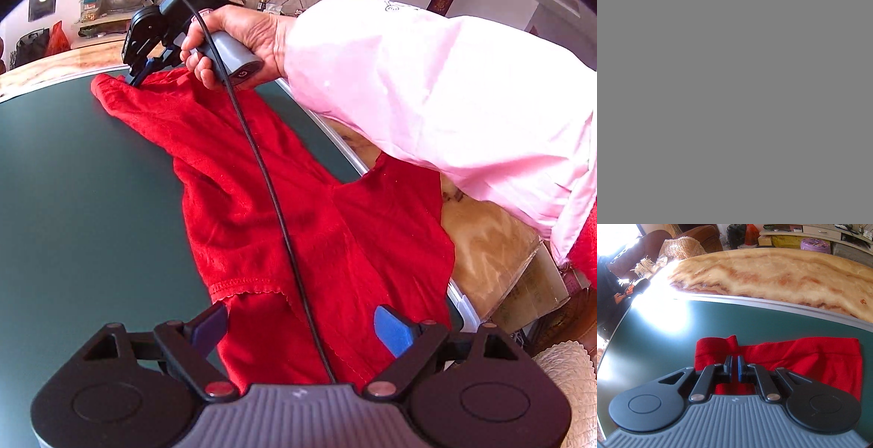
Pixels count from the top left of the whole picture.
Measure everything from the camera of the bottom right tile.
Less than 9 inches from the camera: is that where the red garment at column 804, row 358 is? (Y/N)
Y

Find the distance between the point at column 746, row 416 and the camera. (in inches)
Around 1.9 inches.

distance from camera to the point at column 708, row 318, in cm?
Looks like 23.9 centimeters.

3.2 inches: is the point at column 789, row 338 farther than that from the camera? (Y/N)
Y

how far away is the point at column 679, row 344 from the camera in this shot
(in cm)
22.8 centimeters.

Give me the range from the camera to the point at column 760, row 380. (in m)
Its depth is about 0.073 meters.

